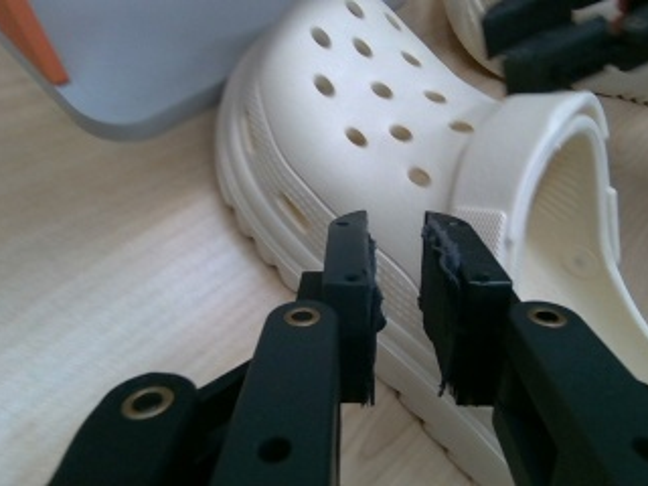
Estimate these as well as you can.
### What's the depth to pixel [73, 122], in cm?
Roughly 19.5 cm

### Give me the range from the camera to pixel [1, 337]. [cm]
Roughly 15.6 cm

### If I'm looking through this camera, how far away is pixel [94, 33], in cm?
Roughly 20.8 cm

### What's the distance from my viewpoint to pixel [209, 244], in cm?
Roughly 19.1 cm

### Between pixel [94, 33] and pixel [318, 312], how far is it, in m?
Roughly 0.202 m

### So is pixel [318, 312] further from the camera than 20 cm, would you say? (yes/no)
No

